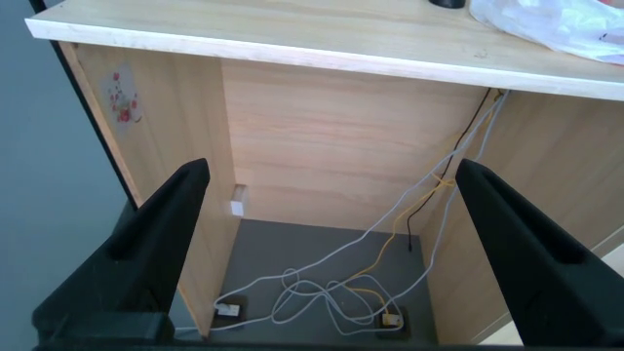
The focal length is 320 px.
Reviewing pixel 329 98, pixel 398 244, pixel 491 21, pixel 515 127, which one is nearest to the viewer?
pixel 491 21

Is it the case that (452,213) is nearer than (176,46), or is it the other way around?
(176,46)

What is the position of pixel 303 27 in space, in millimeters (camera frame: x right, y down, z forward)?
(-9, -168, 354)

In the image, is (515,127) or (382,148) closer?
(515,127)

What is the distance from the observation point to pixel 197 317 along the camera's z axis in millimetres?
913

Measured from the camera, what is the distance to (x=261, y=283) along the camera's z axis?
1.173 metres

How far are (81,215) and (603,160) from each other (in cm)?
151.8

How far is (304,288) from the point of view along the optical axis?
1.170 metres

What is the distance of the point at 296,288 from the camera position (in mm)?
1168

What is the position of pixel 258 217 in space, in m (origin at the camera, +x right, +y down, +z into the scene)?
(-0.217, 0.148, 1.340)

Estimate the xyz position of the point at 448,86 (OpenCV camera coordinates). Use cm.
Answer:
(37.1, -25.9, 87.9)

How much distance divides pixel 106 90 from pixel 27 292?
1.057m

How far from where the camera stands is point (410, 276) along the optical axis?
1220mm

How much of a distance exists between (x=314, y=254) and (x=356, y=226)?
21.6 centimetres

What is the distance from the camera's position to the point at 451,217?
107.7 cm

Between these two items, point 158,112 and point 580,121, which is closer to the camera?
point 158,112

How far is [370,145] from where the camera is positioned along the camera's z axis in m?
1.039

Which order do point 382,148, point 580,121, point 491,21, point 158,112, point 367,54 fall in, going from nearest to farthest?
point 367,54
point 491,21
point 158,112
point 580,121
point 382,148

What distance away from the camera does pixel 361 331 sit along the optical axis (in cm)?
109.4

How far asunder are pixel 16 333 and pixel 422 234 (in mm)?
1396

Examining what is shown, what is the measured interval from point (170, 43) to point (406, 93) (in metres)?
0.713

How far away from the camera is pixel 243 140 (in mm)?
1057

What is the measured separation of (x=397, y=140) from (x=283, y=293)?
0.654 meters
